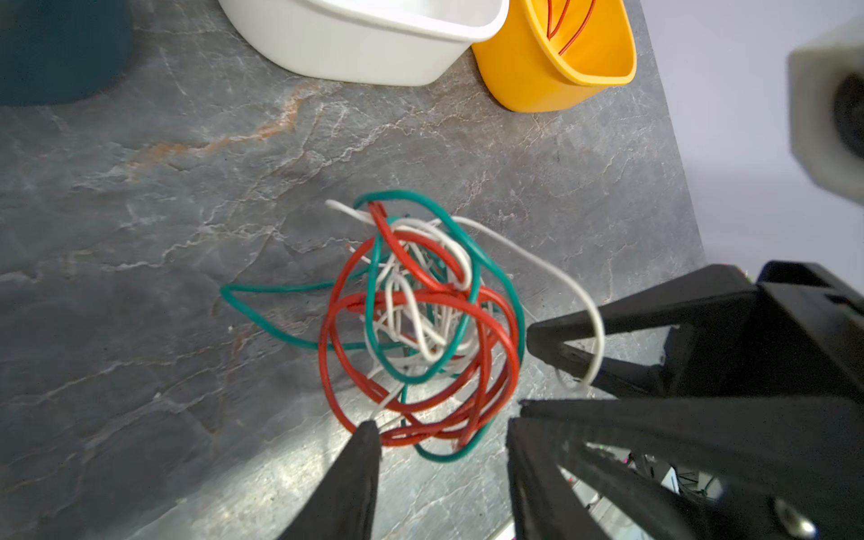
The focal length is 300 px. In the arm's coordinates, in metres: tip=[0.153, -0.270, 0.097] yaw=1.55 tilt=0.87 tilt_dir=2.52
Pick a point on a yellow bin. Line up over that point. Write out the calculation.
Yellow bin: at (535, 81)
Where the gripper would land: (345, 398)
Gap right in the image ≈ 0.114 m
Gap up in the image ≈ 0.205 m
Image right, in the arm's axes = (cos(yaw), sin(yaw)) = (cos(1.55), sin(1.55)) = (0.021, 1.000)
Image up, in the arm's axes = (-sin(yaw), cos(yaw)) = (-1.000, 0.021)
Move = gap right × image right + gap up × image up = 0.114 × (0.021, 1.000) + 0.205 × (-1.000, 0.021) = (-0.203, 0.118) m
Goal = tip + move = (0.153, -0.270) + (-0.203, 0.118) = (-0.050, -0.152) m
Distance to move = √((-0.203)² + 0.118²) = 0.235 m
Already lined up (within 0.02 m)? 0.235 ≥ 0.02, so no
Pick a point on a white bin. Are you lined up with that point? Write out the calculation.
White bin: at (376, 42)
Where the gripper would land: (345, 398)
Gap right in the image ≈ -0.011 m (measured parallel to the ground, though from here the point appears right of the landing spot)
Gap up in the image ≈ 0.165 m
Image right, in the arm's axes = (cos(yaw), sin(yaw)) = (cos(1.55), sin(1.55)) = (0.021, 1.000)
Image up, in the arm's axes = (-sin(yaw), cos(yaw)) = (-1.000, 0.021)
Move = gap right × image right + gap up × image up = -0.011 × (0.021, 1.000) + 0.165 × (-1.000, 0.021) = (-0.165, -0.008) m
Goal = tip + move = (0.153, -0.270) + (-0.165, -0.008) = (-0.012, -0.278) m
Distance to move = √((-0.165)² + (-0.008)²) = 0.165 m
Lined up (within 0.02 m)? 0.165 ≥ 0.02, so no
